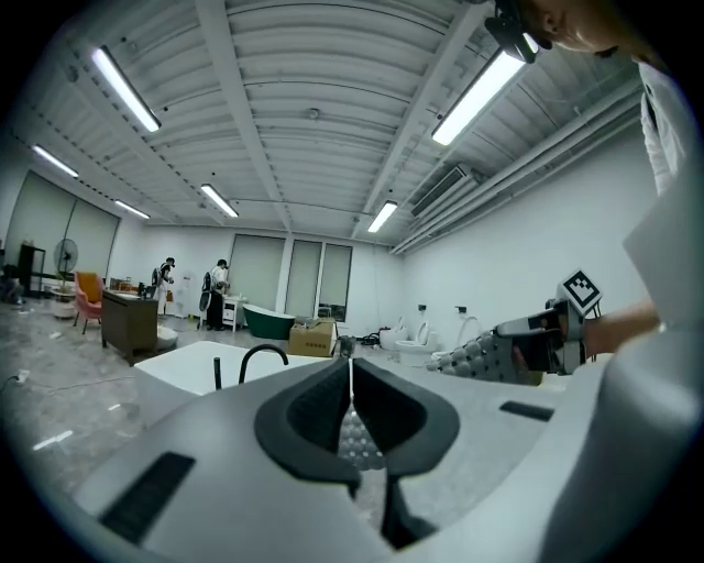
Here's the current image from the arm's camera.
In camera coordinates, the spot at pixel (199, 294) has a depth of 3.66 metres.
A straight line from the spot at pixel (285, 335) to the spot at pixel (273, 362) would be 2.75 metres long.
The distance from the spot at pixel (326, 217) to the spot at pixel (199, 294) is 4.10 metres.
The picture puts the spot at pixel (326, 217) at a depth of 3.72 metres.
